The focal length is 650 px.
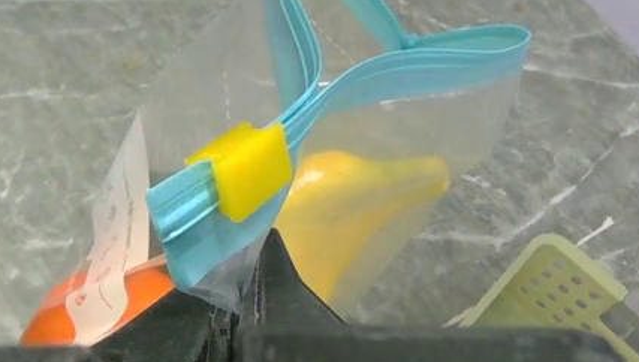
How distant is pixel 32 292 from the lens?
44.1 cm

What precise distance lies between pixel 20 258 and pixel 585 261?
387 mm

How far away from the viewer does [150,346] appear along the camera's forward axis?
0.258 feet

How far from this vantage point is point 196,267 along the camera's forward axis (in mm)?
103

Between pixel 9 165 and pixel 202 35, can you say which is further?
pixel 202 35

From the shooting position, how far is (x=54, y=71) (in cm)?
52.8

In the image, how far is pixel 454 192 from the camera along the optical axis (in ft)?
1.78

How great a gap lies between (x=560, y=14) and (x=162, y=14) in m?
0.40

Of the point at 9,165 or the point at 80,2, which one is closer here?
the point at 9,165

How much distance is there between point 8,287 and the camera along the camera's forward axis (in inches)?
17.31

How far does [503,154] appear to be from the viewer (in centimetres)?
57.0

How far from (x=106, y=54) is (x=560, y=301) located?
40.8 cm

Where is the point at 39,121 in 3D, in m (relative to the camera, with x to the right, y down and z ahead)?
(-0.224, -0.047, 0.504)

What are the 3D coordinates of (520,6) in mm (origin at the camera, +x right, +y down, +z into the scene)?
(201, -176, 662)

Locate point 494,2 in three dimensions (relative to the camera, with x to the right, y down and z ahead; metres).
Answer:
(0.175, -0.180, 0.659)

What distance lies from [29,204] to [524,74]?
0.45 metres

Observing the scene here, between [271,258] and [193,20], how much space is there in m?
0.50

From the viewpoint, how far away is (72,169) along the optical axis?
19.28 inches

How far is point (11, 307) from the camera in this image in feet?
1.43

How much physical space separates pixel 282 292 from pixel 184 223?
1.9 cm
